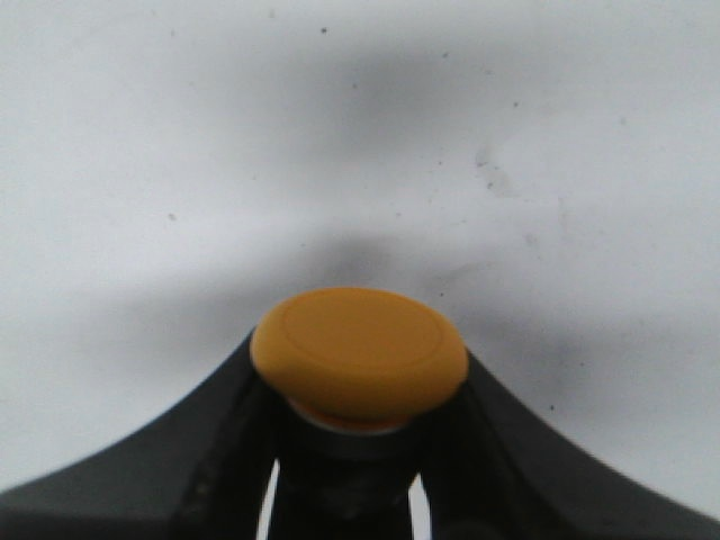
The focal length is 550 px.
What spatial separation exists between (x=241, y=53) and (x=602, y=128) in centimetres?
9.7

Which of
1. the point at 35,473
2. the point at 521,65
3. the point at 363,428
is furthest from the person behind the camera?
the point at 35,473

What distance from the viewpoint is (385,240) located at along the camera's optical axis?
0.507 ft

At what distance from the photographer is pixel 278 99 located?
14.6 cm

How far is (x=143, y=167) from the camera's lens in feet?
0.490

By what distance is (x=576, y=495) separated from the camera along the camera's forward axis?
65mm

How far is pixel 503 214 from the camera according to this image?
0.502 ft

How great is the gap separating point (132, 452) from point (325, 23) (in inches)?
4.36

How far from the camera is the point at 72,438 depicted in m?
0.167

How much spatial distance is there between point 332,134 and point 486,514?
0.101m

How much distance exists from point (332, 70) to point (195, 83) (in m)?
0.036

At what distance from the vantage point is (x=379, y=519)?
0.339ft

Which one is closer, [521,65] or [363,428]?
[363,428]

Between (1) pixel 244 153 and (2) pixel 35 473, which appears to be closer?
(1) pixel 244 153

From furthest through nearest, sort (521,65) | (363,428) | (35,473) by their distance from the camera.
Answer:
1. (35,473)
2. (521,65)
3. (363,428)

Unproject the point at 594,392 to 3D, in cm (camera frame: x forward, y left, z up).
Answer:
(16.5, -6.9, -4.4)

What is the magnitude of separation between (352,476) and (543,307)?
0.086m

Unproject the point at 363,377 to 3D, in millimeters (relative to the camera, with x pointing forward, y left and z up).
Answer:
(92, -1, -22)

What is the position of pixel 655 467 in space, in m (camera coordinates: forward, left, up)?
(0.170, -0.090, -0.068)

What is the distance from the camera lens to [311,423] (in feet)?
0.306

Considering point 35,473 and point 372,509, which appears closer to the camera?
point 372,509

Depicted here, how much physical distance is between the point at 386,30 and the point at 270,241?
2.51 inches

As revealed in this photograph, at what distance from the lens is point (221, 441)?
74 millimetres
